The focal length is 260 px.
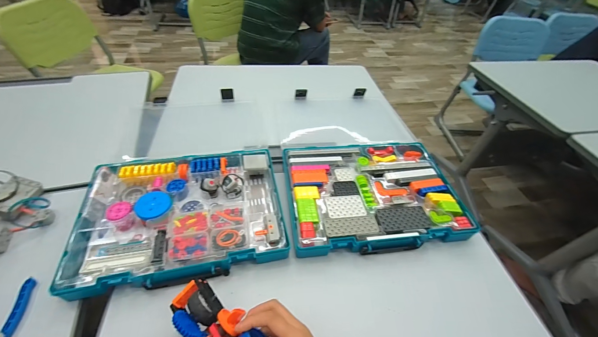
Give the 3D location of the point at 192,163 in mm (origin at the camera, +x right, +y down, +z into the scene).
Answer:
(-232, -10, 569)

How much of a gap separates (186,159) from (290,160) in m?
0.231

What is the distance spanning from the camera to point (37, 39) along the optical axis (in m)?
1.184

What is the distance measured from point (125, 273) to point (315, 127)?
0.575m

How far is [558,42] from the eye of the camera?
150.3 centimetres

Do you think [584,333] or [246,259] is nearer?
[246,259]

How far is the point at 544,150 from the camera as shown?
1.318 metres

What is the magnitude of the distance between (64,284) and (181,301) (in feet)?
0.633

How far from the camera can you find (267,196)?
0.567 metres

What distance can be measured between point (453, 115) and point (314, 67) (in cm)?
144.1

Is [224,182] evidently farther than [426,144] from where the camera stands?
No

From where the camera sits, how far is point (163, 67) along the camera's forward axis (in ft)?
7.361

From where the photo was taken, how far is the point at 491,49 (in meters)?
1.450

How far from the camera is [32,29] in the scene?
1.153 m

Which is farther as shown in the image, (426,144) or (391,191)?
(426,144)

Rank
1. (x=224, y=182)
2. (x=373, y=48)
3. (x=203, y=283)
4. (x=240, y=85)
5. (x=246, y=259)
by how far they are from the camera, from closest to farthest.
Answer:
(x=203, y=283) < (x=246, y=259) < (x=224, y=182) < (x=240, y=85) < (x=373, y=48)

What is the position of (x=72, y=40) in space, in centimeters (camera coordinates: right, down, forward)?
(-116.8, -66.0, 134.4)

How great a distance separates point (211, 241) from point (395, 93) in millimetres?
1879

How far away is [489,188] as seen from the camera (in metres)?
1.459

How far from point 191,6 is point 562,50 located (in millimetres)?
2078

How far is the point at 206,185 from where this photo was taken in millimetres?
532

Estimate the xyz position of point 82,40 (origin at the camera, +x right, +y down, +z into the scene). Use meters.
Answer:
(-1.150, -0.679, 1.386)

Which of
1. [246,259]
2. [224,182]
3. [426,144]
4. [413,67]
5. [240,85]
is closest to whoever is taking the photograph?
[246,259]
